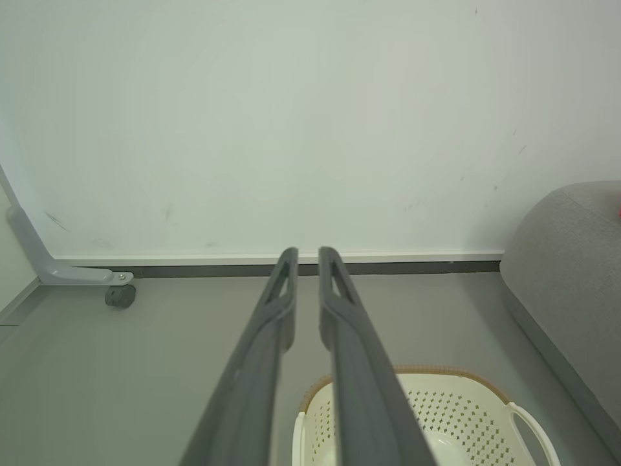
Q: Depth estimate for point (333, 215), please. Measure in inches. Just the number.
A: 29.0
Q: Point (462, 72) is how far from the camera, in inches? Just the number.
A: 23.6
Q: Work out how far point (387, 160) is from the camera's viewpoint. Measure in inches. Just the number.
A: 26.7
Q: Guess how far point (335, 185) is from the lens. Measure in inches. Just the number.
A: 27.5
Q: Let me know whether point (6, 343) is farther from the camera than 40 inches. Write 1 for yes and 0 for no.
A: 0
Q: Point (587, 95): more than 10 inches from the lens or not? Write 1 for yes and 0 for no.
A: 1
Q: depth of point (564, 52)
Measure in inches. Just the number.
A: 23.2
